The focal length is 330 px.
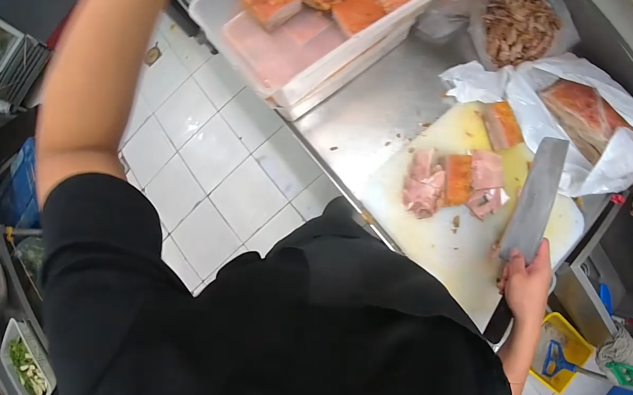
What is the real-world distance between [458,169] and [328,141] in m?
0.257

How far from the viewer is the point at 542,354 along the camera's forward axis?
3.644 feet

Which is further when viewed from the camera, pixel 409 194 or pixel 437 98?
pixel 437 98

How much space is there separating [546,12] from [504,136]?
31.4 cm

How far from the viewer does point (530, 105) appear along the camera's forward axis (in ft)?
1.760

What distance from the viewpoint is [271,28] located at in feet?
1.695

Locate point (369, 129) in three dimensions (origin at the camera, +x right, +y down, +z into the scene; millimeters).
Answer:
(103, -135, 628)

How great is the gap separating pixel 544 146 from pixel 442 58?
0.347 metres

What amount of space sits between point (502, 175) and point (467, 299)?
0.819ft

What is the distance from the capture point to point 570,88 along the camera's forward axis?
0.488 m

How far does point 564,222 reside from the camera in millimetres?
521

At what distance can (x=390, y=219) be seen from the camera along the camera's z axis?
22.68 inches

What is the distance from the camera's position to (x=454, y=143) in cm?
57.5

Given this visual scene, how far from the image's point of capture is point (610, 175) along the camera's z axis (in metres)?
0.442

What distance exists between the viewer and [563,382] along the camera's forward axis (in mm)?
972

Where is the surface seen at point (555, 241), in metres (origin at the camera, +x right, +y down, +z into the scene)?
(0.474, 0.092, 0.519)

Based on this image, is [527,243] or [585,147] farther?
[585,147]

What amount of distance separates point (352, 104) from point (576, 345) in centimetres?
148.7

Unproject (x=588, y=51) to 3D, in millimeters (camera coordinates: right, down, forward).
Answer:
(637, -354, 508)

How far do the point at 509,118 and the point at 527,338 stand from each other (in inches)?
14.79
